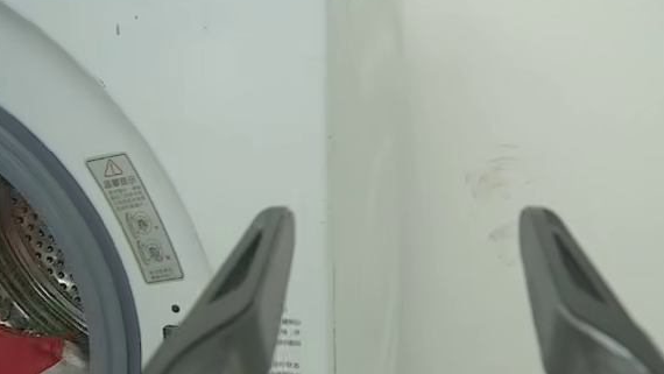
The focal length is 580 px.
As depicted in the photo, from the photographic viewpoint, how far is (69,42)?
0.321 metres

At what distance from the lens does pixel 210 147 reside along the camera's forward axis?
0.316m

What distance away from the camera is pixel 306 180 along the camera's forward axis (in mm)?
310

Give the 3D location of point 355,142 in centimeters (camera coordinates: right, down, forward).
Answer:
(1.6, -2.9, 38.2)

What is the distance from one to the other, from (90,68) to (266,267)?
26.6 cm

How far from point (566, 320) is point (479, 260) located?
2.944 ft

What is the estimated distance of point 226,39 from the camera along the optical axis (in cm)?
30.2

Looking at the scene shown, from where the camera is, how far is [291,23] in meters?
0.294

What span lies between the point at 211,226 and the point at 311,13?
5.01 inches

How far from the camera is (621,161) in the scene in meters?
0.859

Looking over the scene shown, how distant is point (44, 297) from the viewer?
2.432ft

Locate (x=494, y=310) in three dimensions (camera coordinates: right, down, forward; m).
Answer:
(0.276, 0.212, 0.955)

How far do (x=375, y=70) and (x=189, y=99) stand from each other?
19.8cm

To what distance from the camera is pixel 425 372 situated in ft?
3.307

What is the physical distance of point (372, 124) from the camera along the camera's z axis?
45.1cm

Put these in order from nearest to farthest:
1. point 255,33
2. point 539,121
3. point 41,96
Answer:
point 255,33
point 41,96
point 539,121

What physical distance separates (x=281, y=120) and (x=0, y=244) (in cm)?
63.6

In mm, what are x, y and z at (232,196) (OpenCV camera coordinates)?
(-54, 5, 319)

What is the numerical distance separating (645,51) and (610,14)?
3.07 inches

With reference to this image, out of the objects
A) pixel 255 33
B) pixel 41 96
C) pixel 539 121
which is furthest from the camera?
pixel 539 121

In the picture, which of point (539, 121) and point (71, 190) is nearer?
point (71, 190)

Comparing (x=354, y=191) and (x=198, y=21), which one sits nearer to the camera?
(x=198, y=21)

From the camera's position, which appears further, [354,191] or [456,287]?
[456,287]
